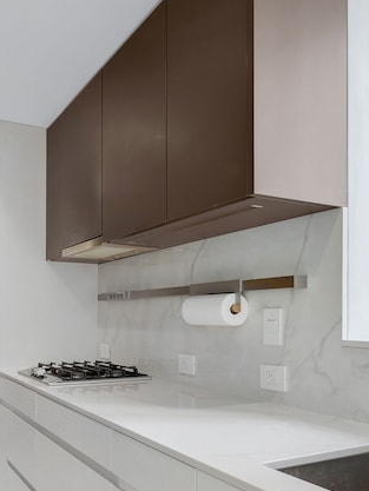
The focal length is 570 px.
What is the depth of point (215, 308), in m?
2.086
